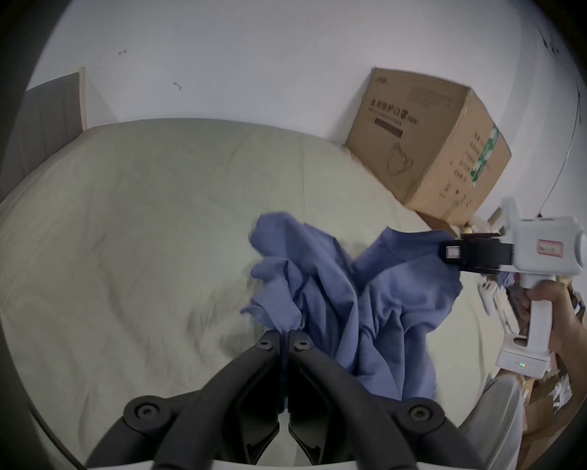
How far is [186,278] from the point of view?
0.724 feet

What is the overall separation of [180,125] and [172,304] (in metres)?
0.78

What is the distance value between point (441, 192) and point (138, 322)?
0.90m

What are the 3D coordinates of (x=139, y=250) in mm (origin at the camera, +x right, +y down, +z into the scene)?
(-220, 19, 222)

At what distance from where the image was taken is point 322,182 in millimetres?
531

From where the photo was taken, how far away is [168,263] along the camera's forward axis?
0.23 m

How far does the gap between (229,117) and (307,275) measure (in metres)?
0.92

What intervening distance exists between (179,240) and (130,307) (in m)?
0.12

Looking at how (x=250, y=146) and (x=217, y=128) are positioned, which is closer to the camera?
(x=250, y=146)

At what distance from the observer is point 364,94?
2.779ft

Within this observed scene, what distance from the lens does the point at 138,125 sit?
0.60m

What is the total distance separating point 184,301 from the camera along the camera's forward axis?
19.8 centimetres

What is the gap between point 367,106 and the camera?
2.741 ft

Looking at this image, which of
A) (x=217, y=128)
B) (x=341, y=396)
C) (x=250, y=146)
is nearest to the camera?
(x=341, y=396)

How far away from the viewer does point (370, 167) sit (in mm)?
826

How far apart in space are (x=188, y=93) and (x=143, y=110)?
0.841 ft

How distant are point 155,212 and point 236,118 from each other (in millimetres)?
781

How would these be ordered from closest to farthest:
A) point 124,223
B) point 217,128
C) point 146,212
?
point 124,223, point 146,212, point 217,128

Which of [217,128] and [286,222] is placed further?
[217,128]

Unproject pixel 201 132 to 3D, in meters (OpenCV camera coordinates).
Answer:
(-0.337, -0.387, 0.612)

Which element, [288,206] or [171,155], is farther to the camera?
[171,155]

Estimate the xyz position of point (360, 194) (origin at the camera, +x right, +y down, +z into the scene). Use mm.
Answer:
(197, -121, 553)

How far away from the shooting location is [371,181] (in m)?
0.69
